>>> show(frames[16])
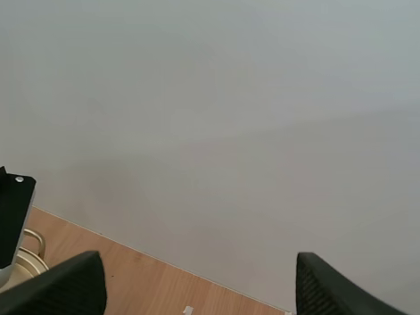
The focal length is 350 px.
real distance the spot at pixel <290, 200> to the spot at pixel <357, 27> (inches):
8.8
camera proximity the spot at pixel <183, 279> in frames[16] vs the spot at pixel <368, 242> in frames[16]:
spot at pixel <368, 242> in frames[16]
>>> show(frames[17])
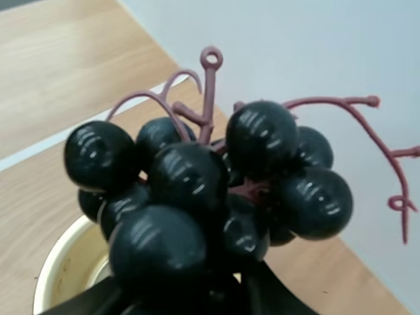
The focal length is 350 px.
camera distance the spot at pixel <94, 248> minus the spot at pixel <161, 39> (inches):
-7.4
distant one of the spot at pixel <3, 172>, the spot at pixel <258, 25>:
spot at pixel <3, 172>
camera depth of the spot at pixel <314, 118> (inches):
12.9
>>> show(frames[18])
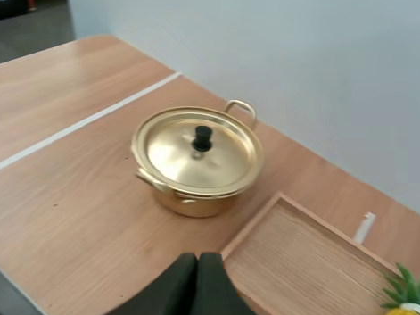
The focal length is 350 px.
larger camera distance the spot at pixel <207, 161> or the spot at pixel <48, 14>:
spot at pixel <48, 14>
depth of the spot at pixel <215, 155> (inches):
17.8
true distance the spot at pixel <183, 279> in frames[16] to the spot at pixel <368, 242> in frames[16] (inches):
11.8
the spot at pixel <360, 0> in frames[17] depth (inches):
9.2
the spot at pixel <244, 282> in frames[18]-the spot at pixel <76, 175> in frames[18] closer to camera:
spot at pixel <244, 282> in frames[18]
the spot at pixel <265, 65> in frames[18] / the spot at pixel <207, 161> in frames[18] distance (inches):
9.1
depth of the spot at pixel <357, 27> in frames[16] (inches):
12.3
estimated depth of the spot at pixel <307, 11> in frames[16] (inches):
12.5
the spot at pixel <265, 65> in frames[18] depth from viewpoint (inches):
22.9
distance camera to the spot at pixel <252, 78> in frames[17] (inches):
14.8
